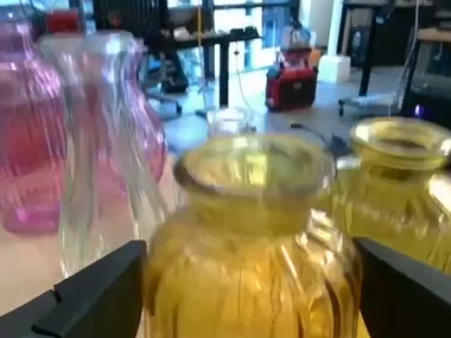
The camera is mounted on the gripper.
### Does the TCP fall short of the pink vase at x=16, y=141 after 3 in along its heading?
Yep

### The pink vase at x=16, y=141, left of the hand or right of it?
left

